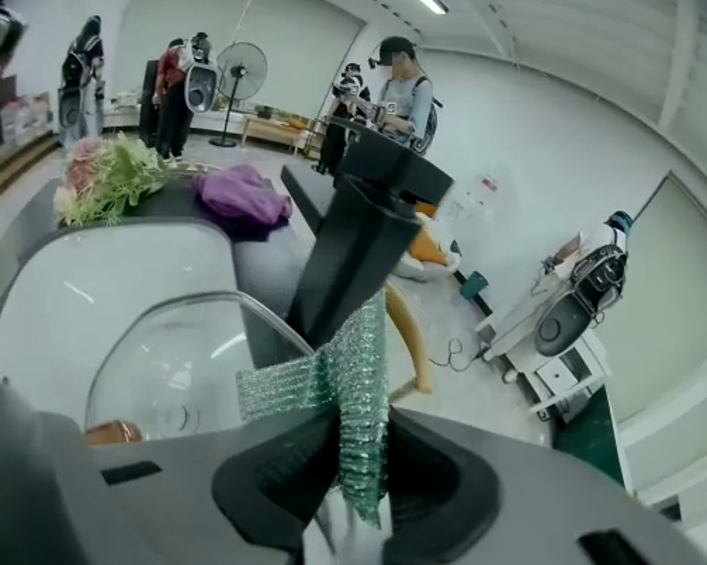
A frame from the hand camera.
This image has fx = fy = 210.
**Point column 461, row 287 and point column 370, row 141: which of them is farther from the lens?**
Point column 461, row 287

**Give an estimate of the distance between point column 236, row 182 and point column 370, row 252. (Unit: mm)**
277 mm

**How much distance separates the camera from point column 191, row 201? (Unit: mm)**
281 mm

